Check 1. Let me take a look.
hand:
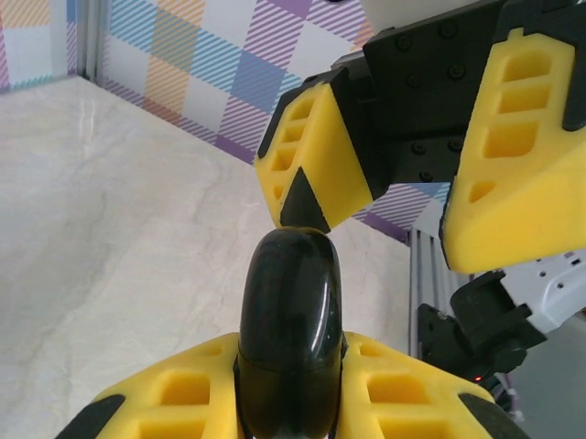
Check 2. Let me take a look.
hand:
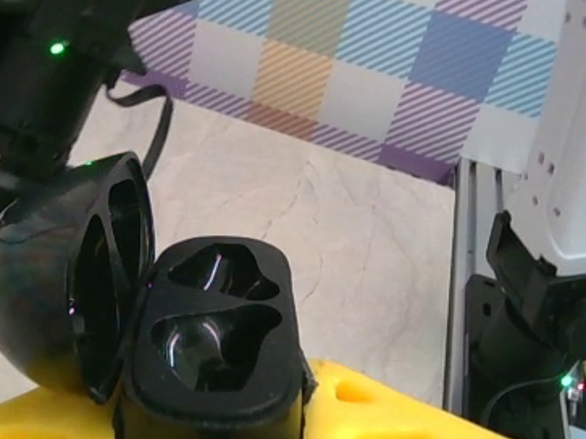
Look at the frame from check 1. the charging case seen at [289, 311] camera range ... 6.4 cm.
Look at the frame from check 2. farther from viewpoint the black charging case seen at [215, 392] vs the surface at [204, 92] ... The surface at [204, 92].
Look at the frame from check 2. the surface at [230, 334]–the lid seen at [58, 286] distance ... 2.4 cm.
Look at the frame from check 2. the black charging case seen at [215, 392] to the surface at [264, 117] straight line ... 76.9 cm.
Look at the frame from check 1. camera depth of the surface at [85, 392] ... 30.1 cm.
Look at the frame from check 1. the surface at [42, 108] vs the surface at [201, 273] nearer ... The surface at [201, 273].
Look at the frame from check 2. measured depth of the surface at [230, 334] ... 7.9 cm.
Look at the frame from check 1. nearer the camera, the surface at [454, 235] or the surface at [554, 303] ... The surface at [454, 235].
